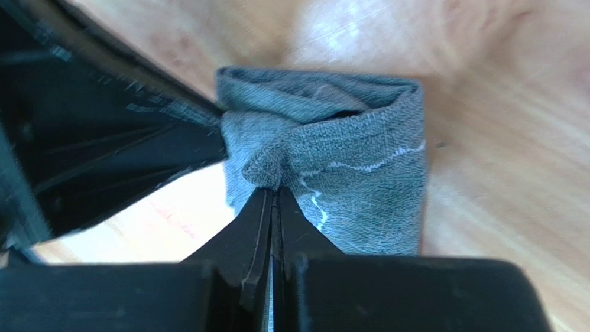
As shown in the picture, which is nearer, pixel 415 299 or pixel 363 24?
pixel 415 299

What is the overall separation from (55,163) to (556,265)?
0.597ft

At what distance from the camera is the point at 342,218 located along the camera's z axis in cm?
14.7

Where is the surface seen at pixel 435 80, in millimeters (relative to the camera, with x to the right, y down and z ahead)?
(51, -31, 140)

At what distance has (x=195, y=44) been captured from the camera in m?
0.175

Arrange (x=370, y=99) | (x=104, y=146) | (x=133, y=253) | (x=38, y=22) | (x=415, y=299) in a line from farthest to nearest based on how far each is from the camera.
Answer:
(x=133, y=253), (x=370, y=99), (x=104, y=146), (x=38, y=22), (x=415, y=299)

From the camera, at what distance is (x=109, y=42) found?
0.122 m

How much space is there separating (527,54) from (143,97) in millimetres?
125

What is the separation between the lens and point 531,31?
0.402 feet

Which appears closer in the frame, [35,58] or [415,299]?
[415,299]

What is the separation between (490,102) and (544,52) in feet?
0.071

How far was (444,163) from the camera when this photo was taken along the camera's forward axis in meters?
0.152

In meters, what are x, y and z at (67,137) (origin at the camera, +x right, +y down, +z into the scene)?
(-0.072, -0.009, 0.116)

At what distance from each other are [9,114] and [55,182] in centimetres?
2.5

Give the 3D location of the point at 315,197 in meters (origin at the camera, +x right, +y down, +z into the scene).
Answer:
(0.007, 0.011, 0.140)

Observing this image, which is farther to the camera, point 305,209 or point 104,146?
point 305,209

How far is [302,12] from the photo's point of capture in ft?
0.489

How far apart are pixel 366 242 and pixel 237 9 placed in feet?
0.363

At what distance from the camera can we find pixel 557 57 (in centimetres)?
12.3

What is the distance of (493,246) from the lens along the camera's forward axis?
15.9 centimetres

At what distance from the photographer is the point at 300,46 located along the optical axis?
6.13 inches

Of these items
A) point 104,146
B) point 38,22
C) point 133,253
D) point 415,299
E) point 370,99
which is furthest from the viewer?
point 133,253

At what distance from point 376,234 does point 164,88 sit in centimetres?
9.7
